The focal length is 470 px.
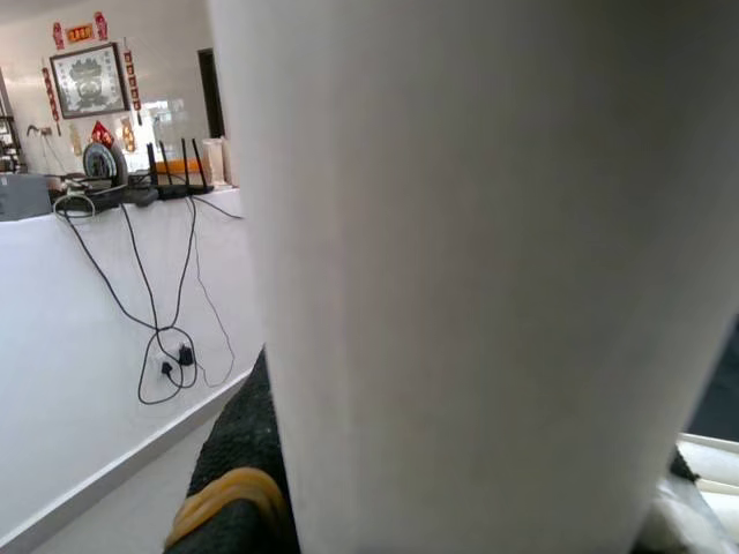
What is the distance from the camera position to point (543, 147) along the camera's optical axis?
0.132 ft

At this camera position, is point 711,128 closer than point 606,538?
Yes

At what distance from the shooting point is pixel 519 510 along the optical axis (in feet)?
0.188

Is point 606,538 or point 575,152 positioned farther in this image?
point 606,538

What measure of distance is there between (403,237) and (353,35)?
1.8cm

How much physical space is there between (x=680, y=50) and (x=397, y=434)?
45mm

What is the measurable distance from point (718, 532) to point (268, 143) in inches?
2.79

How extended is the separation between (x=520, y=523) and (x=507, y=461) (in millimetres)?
11

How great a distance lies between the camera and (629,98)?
0.038 metres

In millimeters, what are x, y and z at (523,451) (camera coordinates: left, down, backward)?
(-18, 21, -53)

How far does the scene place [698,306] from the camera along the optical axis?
0.048 metres

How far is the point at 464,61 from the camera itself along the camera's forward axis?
3.9cm

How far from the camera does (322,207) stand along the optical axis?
0.153ft

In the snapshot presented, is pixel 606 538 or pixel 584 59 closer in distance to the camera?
pixel 584 59

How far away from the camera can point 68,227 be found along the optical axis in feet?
4.072

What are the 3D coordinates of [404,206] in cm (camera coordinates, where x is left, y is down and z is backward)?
(-0.3, -0.6, -4.4)

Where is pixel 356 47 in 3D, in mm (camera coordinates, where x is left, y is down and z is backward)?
(1, -19, -40)

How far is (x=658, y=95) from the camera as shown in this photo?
0.038 meters

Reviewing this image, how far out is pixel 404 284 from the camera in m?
0.046
